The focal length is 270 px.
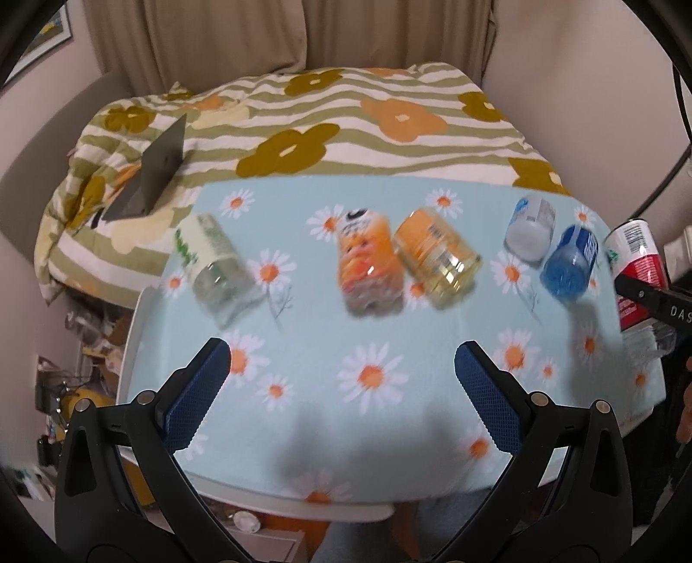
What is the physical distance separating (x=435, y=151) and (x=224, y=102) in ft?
2.87

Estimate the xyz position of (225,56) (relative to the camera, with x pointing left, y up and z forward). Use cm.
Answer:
(62.8, 111.0, 98.5)

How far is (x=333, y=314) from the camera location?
26.2 cm

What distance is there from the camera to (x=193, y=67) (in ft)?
3.38

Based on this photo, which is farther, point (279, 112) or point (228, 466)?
point (279, 112)

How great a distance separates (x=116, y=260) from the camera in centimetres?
56.5

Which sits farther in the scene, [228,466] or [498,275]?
[498,275]

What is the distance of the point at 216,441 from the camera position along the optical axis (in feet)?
0.63

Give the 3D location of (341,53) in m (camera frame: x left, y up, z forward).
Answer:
(0.017, 1.117, 1.083)

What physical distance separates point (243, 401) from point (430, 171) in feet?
1.79

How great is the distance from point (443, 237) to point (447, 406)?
0.16 m

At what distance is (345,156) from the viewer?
2.068 ft

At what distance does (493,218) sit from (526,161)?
385 millimetres

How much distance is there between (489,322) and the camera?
24.9 cm

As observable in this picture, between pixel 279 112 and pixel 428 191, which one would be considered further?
pixel 279 112

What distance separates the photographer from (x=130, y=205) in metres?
0.62

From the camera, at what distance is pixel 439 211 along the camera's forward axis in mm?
328

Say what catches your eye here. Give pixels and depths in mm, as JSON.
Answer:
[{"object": "daisy tablecloth", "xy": [389, 328], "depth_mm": 252}]
